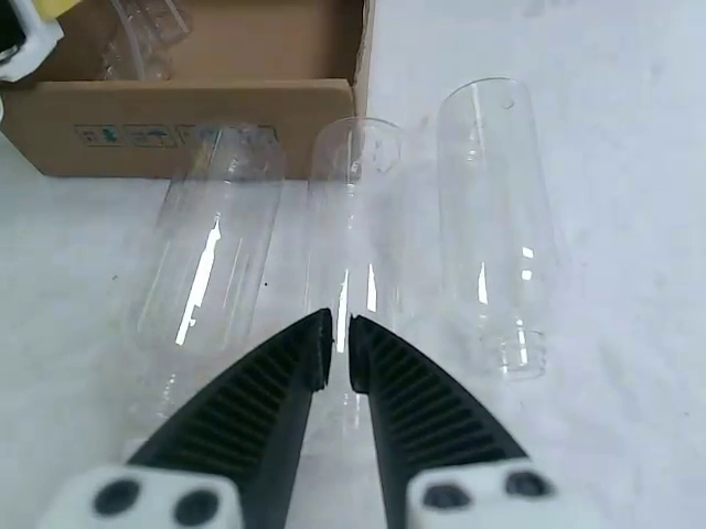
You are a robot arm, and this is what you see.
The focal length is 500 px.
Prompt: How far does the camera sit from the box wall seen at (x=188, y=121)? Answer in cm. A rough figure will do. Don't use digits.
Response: Twenty-one centimetres

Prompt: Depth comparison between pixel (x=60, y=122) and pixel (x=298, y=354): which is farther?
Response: Pixel (x=60, y=122)

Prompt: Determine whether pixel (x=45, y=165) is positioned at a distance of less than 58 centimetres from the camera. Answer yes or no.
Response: Yes

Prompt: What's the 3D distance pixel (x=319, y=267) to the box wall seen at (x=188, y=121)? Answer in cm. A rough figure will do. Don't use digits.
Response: Eight centimetres

